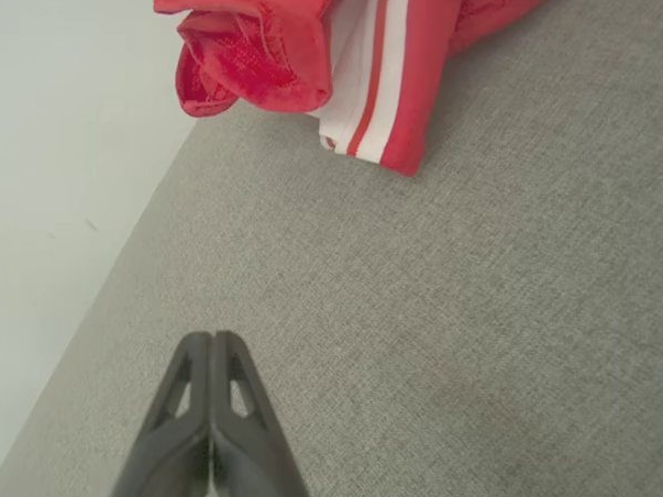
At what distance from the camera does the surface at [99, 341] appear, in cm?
37.2 cm.

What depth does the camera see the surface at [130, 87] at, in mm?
Looks like 526 mm.

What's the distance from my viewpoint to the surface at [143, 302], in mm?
344 mm, roughly.

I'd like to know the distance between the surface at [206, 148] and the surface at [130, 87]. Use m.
Looks like 0.196 m.

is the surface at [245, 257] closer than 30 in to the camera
Yes.

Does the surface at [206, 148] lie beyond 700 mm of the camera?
No.

